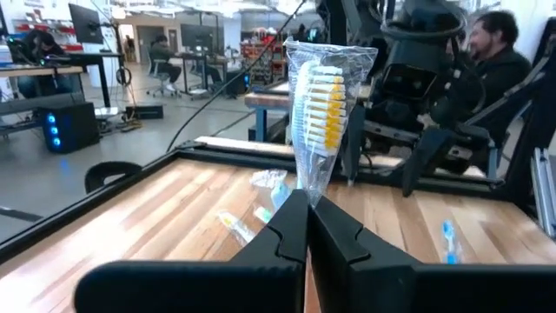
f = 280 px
- Given point (259, 47) and the wrapped toothbrush @ (317, 105), return the one closer to the camera.
- Pretty sure it's the wrapped toothbrush @ (317, 105).
- At what distance from the camera does point (314, 68) appear?
- The camera is 10.3 cm from point (314, 68).
- What's the z-distance of point (472, 171) from the camera?
- 63.3 cm.
